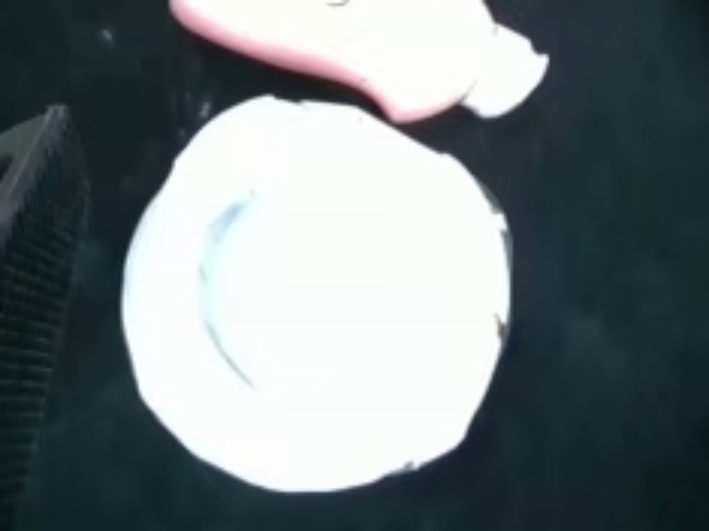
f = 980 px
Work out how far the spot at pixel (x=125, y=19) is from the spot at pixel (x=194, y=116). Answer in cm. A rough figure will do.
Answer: 4 cm
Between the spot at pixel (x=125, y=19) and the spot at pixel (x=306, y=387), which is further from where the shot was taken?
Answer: the spot at pixel (x=125, y=19)
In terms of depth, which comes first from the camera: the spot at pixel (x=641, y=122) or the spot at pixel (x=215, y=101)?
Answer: the spot at pixel (x=215, y=101)
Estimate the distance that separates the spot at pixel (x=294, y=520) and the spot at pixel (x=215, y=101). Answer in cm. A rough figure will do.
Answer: 12 cm
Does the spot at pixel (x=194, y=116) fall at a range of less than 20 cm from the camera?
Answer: no
